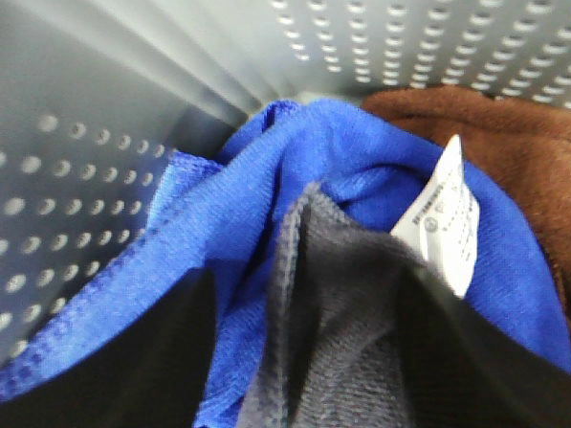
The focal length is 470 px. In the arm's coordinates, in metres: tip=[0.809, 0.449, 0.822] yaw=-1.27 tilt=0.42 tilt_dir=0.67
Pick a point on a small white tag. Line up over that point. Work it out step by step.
Small white tag: pixel (438, 226)
Where the gripper would land: (305, 299)
Gap right in the picture ≈ 0.033 m
Gap up in the picture ≈ 0.020 m
Picture right, in the arm's axes = (cos(yaw), sin(yaw)) = (cos(-1.27), sin(-1.27)) = (0.296, -0.955)
Picture up, in the arm's axes = (-sin(yaw), cos(yaw)) = (0.955, 0.296)
Move = gap right × picture right + gap up × picture up = 0.033 × (0.296, -0.955) + 0.020 × (0.955, 0.296) = (0.029, -0.026) m
New position = tip + move = (0.809, 0.449) + (0.029, -0.026) = (0.838, 0.423) m
Length of the move = √(0.029² + (-0.026)²) = 0.039 m
Already lined up (within 0.02 m)? 0.039 ≥ 0.02, so no
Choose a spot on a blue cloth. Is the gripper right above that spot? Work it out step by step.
Blue cloth: pixel (217, 212)
Where the gripper would land: (305, 299)
Gap right in the picture ≈ -0.027 m
Gap up in the picture ≈ 0.021 m
Picture right, in the arm's axes = (cos(yaw), sin(yaw)) = (cos(-1.27), sin(-1.27)) = (0.296, -0.955)
Picture up, in the arm's axes = (-sin(yaw), cos(yaw)) = (0.955, 0.296)
Move = gap right × picture right + gap up × picture up = -0.027 × (0.296, -0.955) + 0.021 × (0.955, 0.296) = (0.012, 0.032) m
New position = tip + move = (0.809, 0.449) + (0.012, 0.032) = (0.821, 0.481) m
Length of the move = √(0.012² + 0.032²) = 0.034 m
Lined up (within 0.02 m)? 0.034 ≥ 0.02, so no
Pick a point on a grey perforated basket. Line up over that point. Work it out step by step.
Grey perforated basket: pixel (130, 64)
Where the gripper would land: (305, 299)
Gap right in the picture ≈ -0.047 m
Gap up in the picture ≈ 0.061 m
Picture right, in the arm's axes = (cos(yaw), sin(yaw)) = (cos(-1.27), sin(-1.27)) = (0.296, -0.955)
Picture up, in the arm's axes = (-sin(yaw), cos(yaw)) = (0.955, 0.296)
Move = gap right × picture right + gap up × picture up = -0.047 × (0.296, -0.955) + 0.061 × (0.955, 0.296) = (0.044, 0.063) m
New position = tip + move = (0.809, 0.449) + (0.044, 0.063) = (0.853, 0.512) m
Length of the move = √(0.044² + 0.063²) = 0.077 m
Already lined up (within 0.02 m)? 0.077 ≥ 0.02, so no
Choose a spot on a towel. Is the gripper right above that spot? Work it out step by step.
Towel: pixel (547, 154)
Where the gripper would land: (305, 299)
Gap right in the picture ≈ 0.076 m
Gap up in the picture ≈ 0.041 m
Picture right, in the arm's axes = (cos(yaw), sin(yaw)) = (cos(-1.27), sin(-1.27)) = (0.296, -0.955)
Picture up, in the arm's axes = (-sin(yaw), cos(yaw)) = (0.955, 0.296)
Move = gap right × picture right + gap up × picture up = 0.076 × (0.296, -0.955) + 0.041 × (0.955, 0.296) = (0.062, -0.060) m
New position = tip + move = (0.809, 0.449) + (0.062, -0.060) = (0.871, 0.389) m
Length of the move = √(0.062² + (-0.060)²) = 0.086 m
Lined up (within 0.02 m)? 0.086 ≥ 0.02, so no
